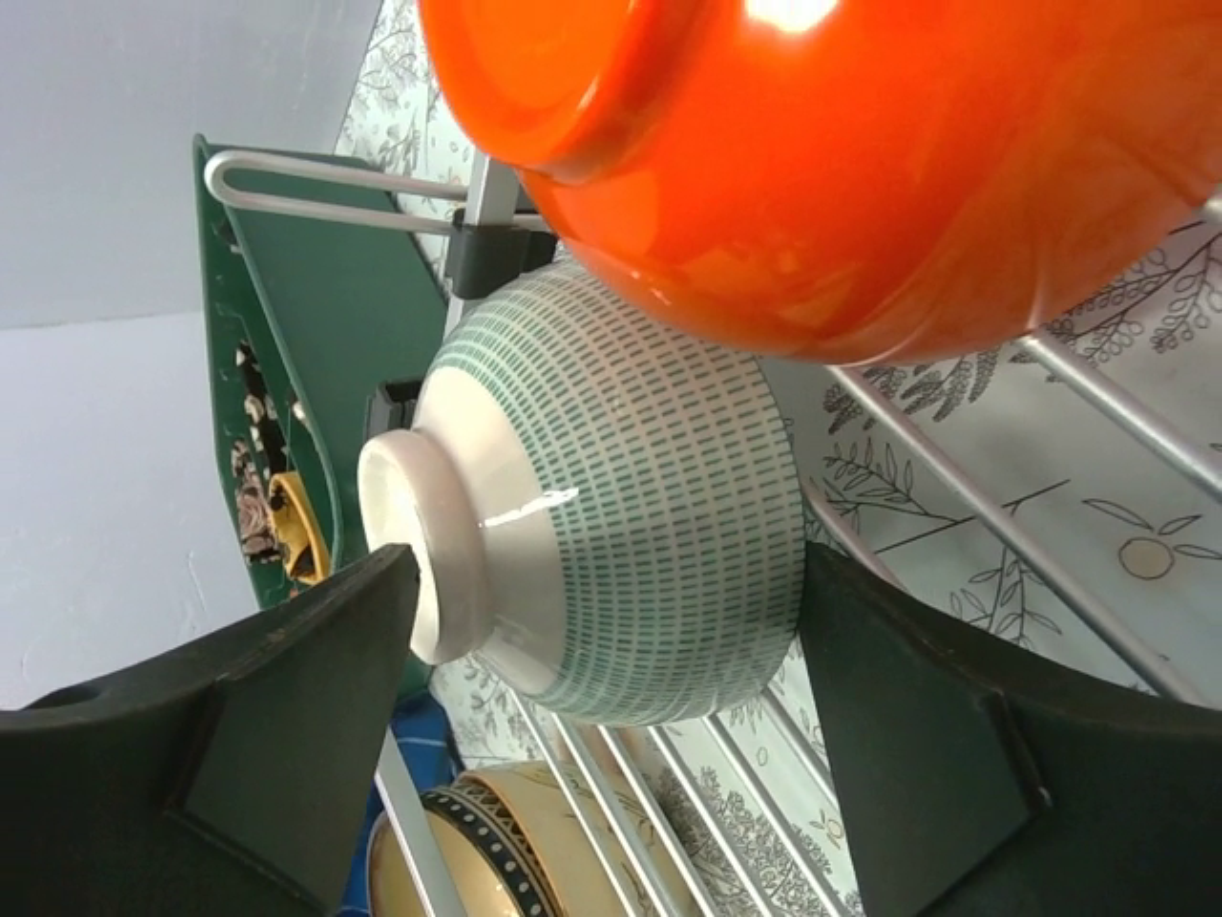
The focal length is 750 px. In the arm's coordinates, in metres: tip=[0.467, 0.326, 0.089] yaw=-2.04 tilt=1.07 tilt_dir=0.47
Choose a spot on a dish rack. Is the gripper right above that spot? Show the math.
Dish rack: pixel (493, 190)
Spot straight below the gripper: (604, 563)
Error right in the picture ≈ -0.053 m
Error up in the picture ≈ 0.071 m
Picture right, in the arm's axes = (cos(yaw), sin(yaw)) = (cos(-2.04), sin(-2.04)) = (-0.452, -0.892)
Picture up, in the arm's axes = (-sin(yaw), cos(yaw)) = (0.892, -0.452)
Move = error right × picture right + error up × picture up = -0.053 × (-0.452, -0.892) + 0.071 × (0.892, -0.452) = (0.087, 0.015) m
Target = tip + move = (0.467, 0.326) + (0.087, 0.015) = (0.554, 0.341) m
Distance to move = √(0.087² + 0.015²) = 0.088 m
Lined up (within 0.02 m)? 0.088 ≥ 0.02, so no
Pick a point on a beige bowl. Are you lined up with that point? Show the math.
Beige bowl: pixel (527, 788)
Spot straight below the gripper: (604, 563)
Error right in the picture ≈ -0.075 m
Error up in the picture ≈ -0.121 m
Picture right, in the arm's axes = (cos(yaw), sin(yaw)) = (cos(-2.04), sin(-2.04)) = (-0.452, -0.892)
Picture up, in the arm's axes = (-sin(yaw), cos(yaw)) = (0.892, -0.452)
Move = error right × picture right + error up × picture up = -0.075 × (-0.452, -0.892) + (-0.121) × (0.892, -0.452) = (-0.074, 0.122) m
Target = tip + move = (0.467, 0.326) + (-0.074, 0.122) = (0.393, 0.448) m
Distance to move = √((-0.074)² + 0.122²) = 0.143 m
Lined up (within 0.02 m)? 0.143 ≥ 0.02, so no
